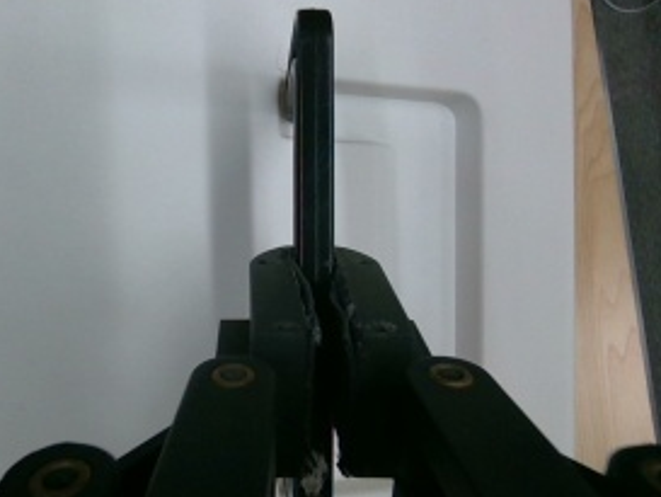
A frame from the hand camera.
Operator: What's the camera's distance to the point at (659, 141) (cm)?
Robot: 128.6 cm
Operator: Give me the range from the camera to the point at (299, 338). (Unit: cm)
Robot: 7.8 cm
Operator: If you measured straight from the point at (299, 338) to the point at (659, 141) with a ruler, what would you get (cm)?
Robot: 144.0 cm
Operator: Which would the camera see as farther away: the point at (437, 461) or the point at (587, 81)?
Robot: The point at (587, 81)
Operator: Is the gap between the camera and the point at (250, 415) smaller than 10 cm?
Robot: Yes
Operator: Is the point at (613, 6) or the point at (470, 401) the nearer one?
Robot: The point at (470, 401)
